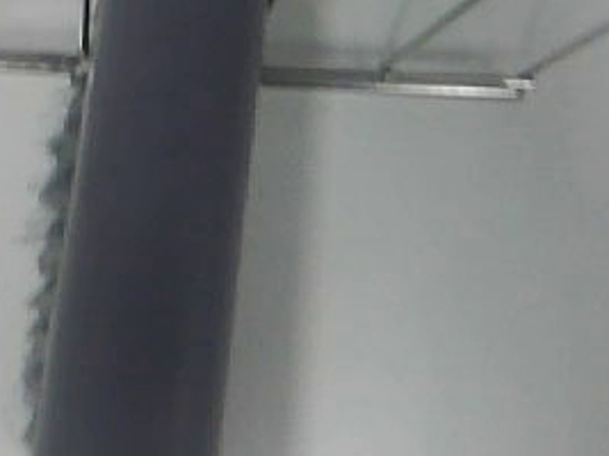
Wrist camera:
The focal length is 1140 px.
(1) which one closer to camera, the spot at column 179, row 197 or the spot at column 359, row 438?
Solution: spot at column 179, row 197
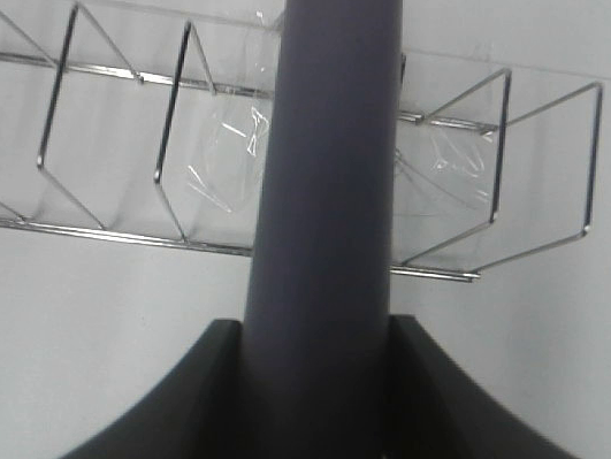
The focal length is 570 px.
(2) which one closer to camera, the spot at column 105, row 91 or the spot at column 360, row 40?
Solution: spot at column 360, row 40
